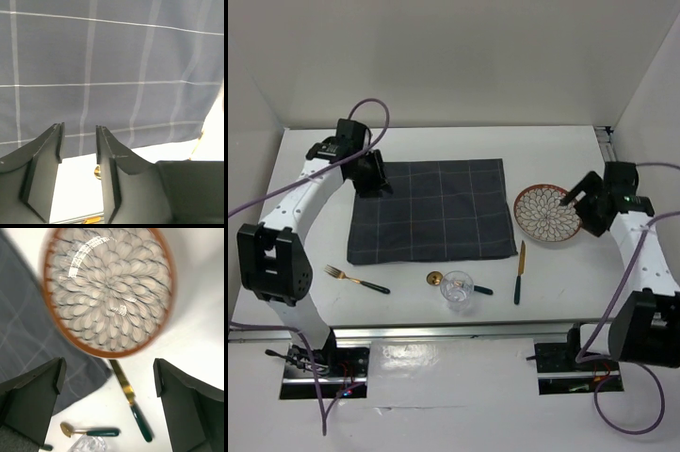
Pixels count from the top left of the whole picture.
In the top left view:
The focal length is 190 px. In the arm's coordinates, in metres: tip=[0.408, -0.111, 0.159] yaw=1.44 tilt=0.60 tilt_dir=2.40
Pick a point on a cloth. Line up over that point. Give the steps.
Cloth: at (91, 61)
Going straight down, the gripper lands at: (46, 83)
Error right in the image: about 0.066 m
Error up in the image: about 0.026 m
Image right, in the arm's axes = (cos(yaw), sin(yaw)) = (cos(1.44), sin(1.44)) = (0.130, 0.991)
Image up, in the arm's axes = (-sin(yaw), cos(yaw)) = (-0.991, 0.130)
Move = error right * image right + error up * image up = 0.066 * (0.130, 0.991) + 0.026 * (-0.991, 0.130) = (-0.017, 0.069) m
Target = tip + move = (0.408, -0.111) + (-0.017, 0.069) = (0.391, -0.042) m
Length of the move = sqrt((-0.017)^2 + 0.069^2) = 0.071 m
Lined up before moving (within 0.02 m)? 0.071 >= 0.02, so no
